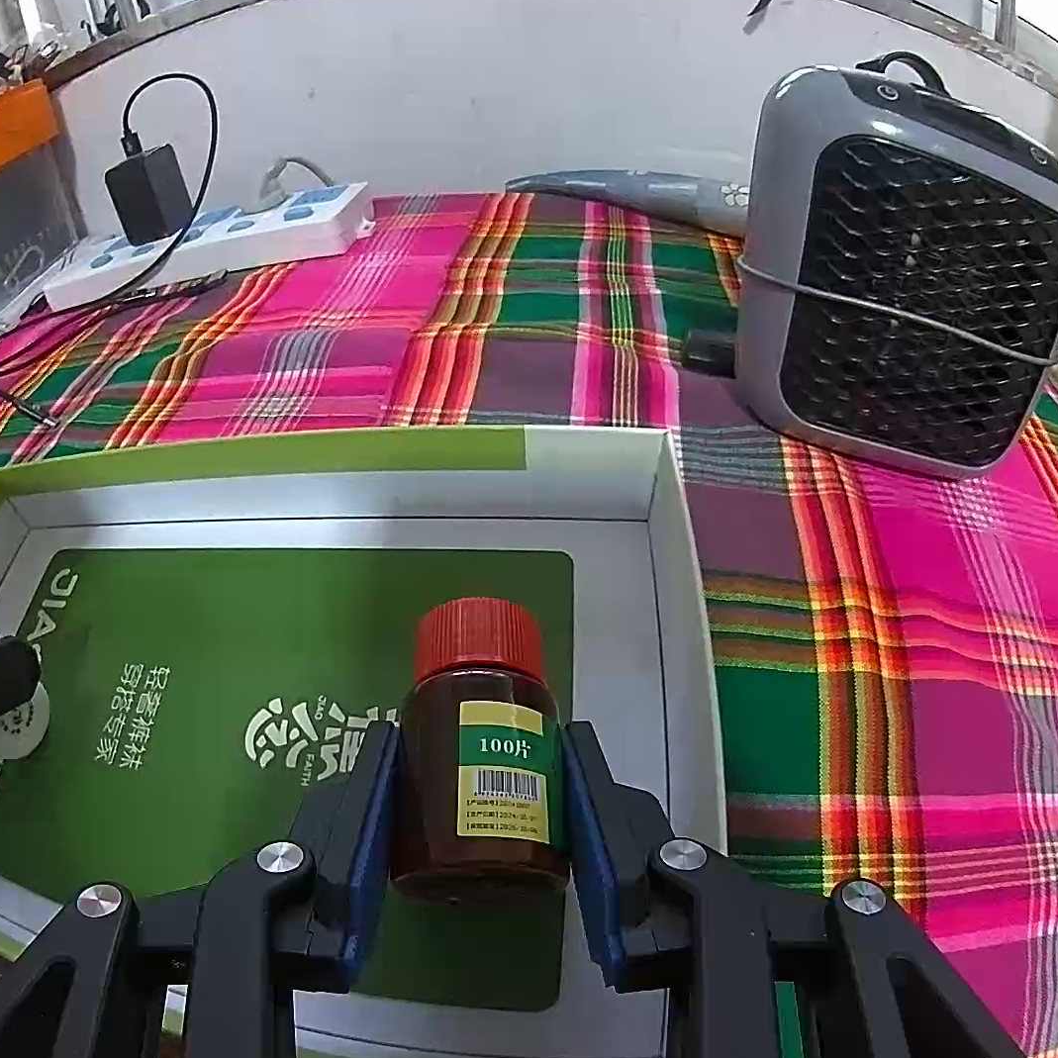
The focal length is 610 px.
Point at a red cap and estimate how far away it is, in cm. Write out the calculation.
Pixel: (463, 631)
Edge pixels: (415, 640), (540, 639)
Apparent span = sqrt((540 - 415)^2 + (640 - 639)^2) = 125 px
Physical span ≈ 2.5 cm
Distance = focal length * physical span / apparent span = 610 * 2.5 / 125 = 12.2 cm
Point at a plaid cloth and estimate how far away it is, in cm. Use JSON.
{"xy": [969, 672], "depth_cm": 13.2}
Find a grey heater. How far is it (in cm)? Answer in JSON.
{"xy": [913, 234], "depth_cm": 11.2}
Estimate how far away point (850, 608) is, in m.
0.148
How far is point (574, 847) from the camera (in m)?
0.090
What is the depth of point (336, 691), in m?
0.149
